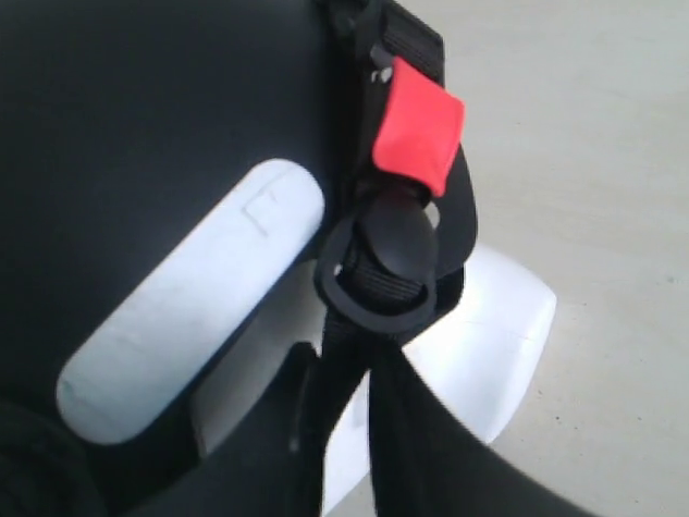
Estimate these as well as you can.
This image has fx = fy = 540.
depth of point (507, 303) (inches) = 14
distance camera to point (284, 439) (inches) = 3
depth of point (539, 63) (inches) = 17
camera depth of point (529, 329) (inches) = 15
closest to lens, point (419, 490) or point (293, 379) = point (419, 490)
